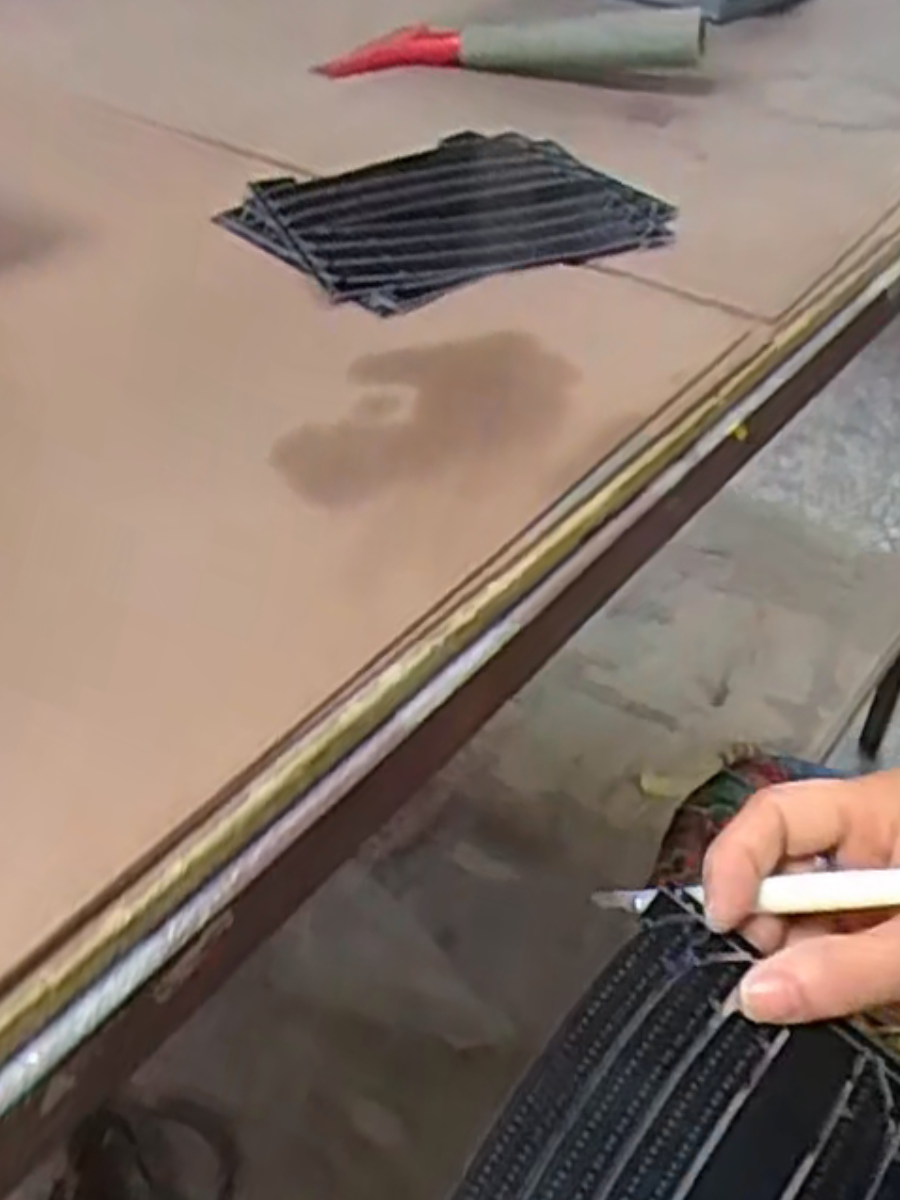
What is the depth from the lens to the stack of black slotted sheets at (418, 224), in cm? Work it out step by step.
Edge pixels: (216, 215), (674, 230)
Physical size parallel to the image plane ~ 21.1 cm
Size in pixels = sqrt((674 - 216)**2 + (230 - 215)**2) = 458 px
Focal length ~ 1130 px
Distance from the camera = focal length * physical size / size in pixels = 1130 * 21.1 / 458 = 52.1 cm
